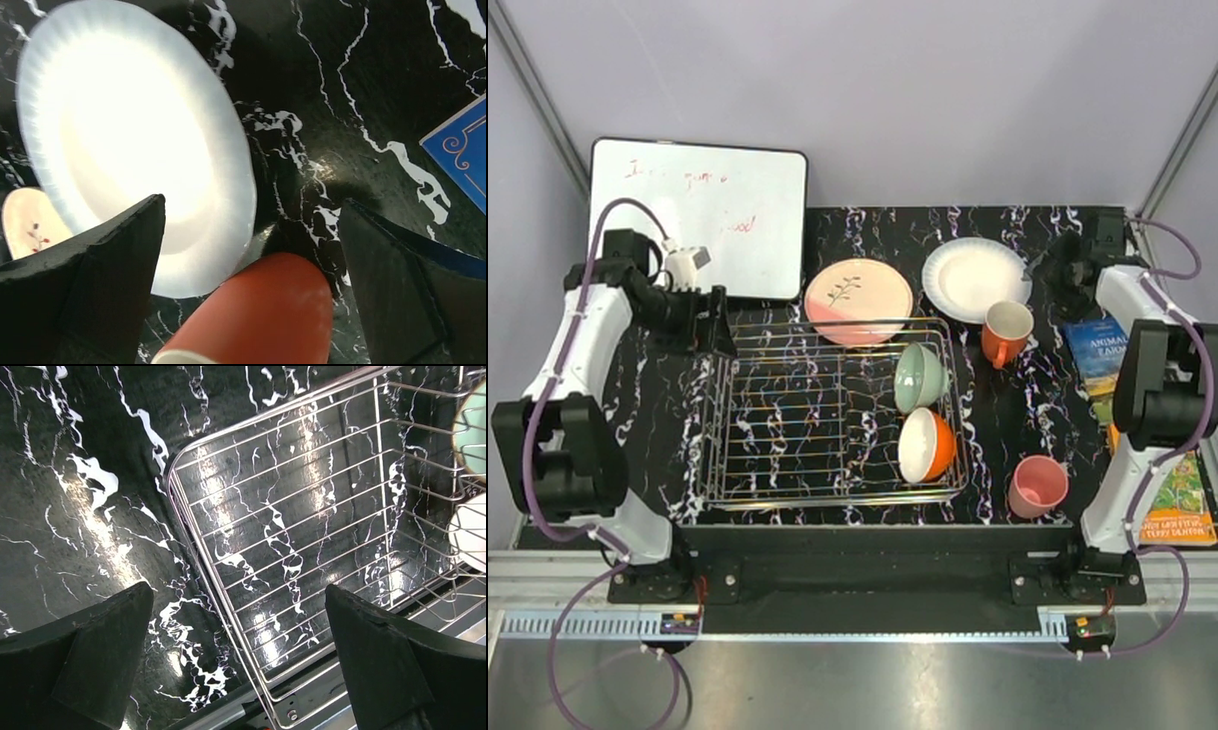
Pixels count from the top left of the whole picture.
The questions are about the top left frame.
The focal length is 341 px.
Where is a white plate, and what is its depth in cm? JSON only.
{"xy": [127, 139], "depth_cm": 24.9}
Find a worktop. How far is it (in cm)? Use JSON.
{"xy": [344, 52], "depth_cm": 17.5}
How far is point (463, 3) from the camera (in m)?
0.146
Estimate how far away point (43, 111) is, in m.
0.253
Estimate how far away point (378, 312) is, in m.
0.099
